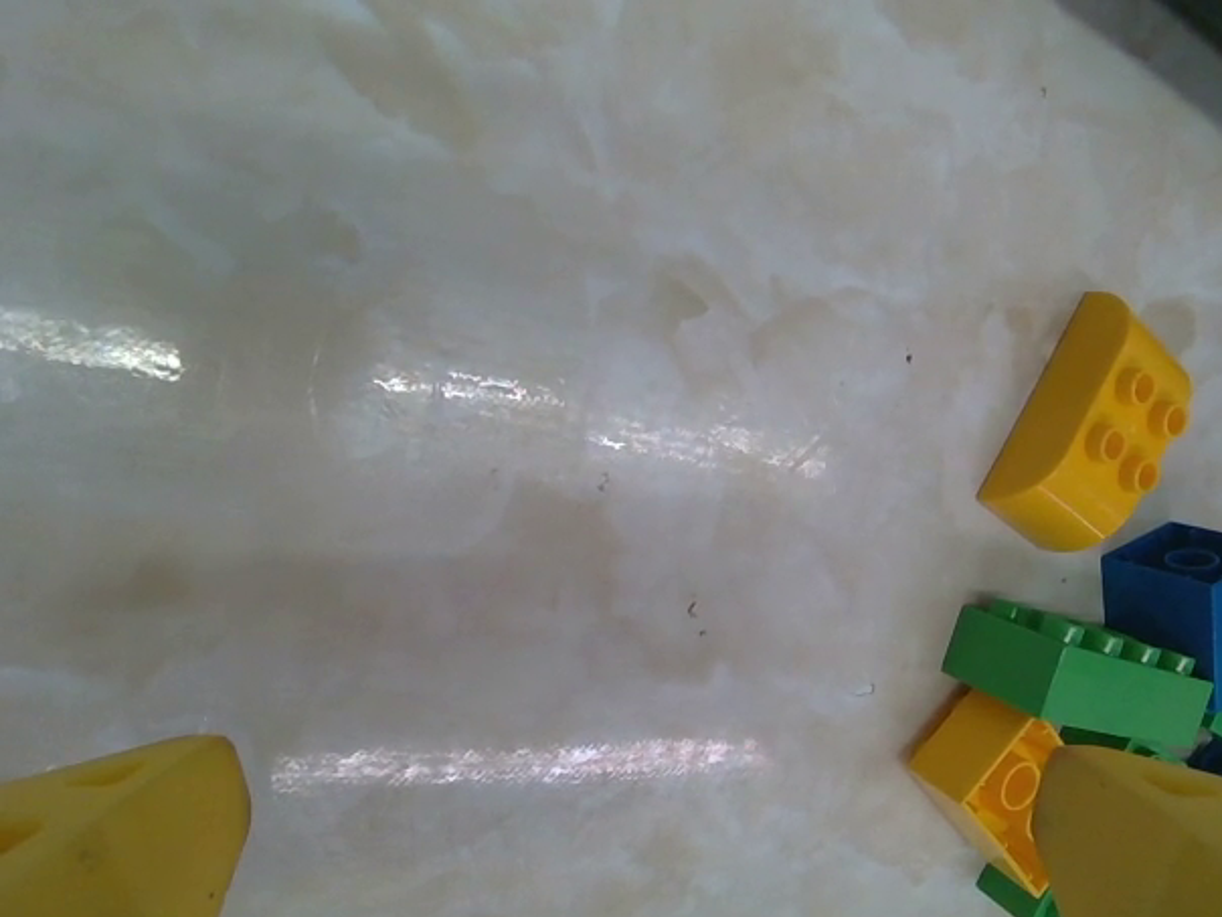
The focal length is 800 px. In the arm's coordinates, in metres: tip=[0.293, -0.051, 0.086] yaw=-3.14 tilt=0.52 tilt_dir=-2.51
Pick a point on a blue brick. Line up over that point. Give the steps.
Blue brick: at (1198, 592)
Where the gripper would land: (485, 611)
Error right in the image ≈ 0.182 m
Error up in the image ≈ -0.008 m, after correcting for the viewing angle (in raw pixels, the point is above the landing spot)
Image right, in the arm's axes = (cos(yaw), sin(yaw)) = (cos(-3.14), sin(-3.14)) = (-1.000, -0.002)
Image up, in the arm's axes = (-sin(yaw), cos(yaw)) = (0.002, -1.000)
Move = error right · image right + error up · image up = 0.182 · (-1.000, -0.002) + (-0.008) · (0.002, -1.000) = (-0.182, 0.008) m
New position = tip + move = (0.293, -0.051) + (-0.182, 0.008) = (0.111, -0.043) m
Length of the move = √((-0.182)² + 0.008²) = 0.182 m
Lined up to begin with (within 0.02 m)? 0.182 ≥ 0.02, so no
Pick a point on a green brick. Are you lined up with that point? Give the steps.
Green brick: at (1081, 677)
Where the gripper would land: (485, 611)
Error right in the image ≈ 0.135 m
Error up in the image ≈ -0.023 m
Image right, in the arm's axes = (cos(yaw), sin(yaw)) = (cos(-3.14), sin(-3.14)) = (-1.000, -0.002)
Image up, in the arm's axes = (-sin(yaw), cos(yaw)) = (0.002, -1.000)
Move = error right · image right + error up · image up = 0.135 · (-1.000, -0.002) + (-0.023) · (0.002, -1.000) = (-0.135, 0.023) m
New position = tip + move = (0.293, -0.051) + (-0.135, 0.023) = (0.158, -0.028) m
Length of the move = √((-0.135)² + 0.023²) = 0.137 m
Lined up (within 0.02 m)? 0.137 ≥ 0.02, so no
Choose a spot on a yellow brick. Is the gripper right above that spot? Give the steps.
Yellow brick: at (1107, 405)
Where the gripper would land: (485, 611)
Error right in the image ≈ 0.149 m
Error up in the image ≈ 0.041 m
Image right, in the arm's axes = (cos(yaw), sin(yaw)) = (cos(-3.14), sin(-3.14)) = (-1.000, -0.002)
Image up, in the arm's axes = (-sin(yaw), cos(yaw)) = (0.002, -1.000)
Move = error right · image right + error up · image up = 0.149 · (-1.000, -0.002) + 0.041 · (0.002, -1.000) = (-0.149, -0.041) m
New position = tip + move = (0.293, -0.051) + (-0.149, -0.041) = (0.144, -0.092) m
Length of the move = √((-0.149)² + (-0.041)²) = 0.155 m
Lined up (within 0.02 m)? 0.155 ≥ 0.02, so no
